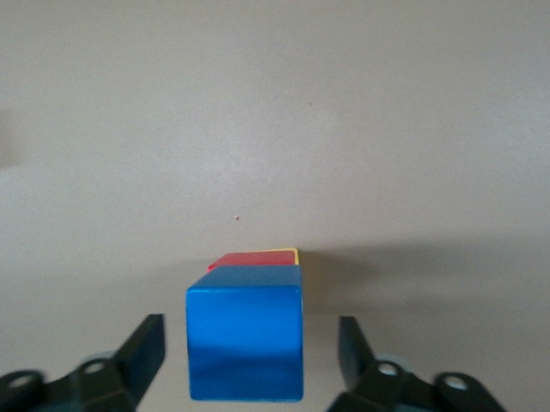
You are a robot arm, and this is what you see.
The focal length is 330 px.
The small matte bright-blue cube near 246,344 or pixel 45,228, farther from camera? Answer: pixel 45,228
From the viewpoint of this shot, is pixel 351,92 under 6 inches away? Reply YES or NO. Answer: NO
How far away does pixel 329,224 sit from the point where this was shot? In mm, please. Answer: 275
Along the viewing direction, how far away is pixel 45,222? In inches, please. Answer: 11.5
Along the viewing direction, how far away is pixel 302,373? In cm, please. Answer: 13.7
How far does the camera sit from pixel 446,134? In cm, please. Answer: 26.8
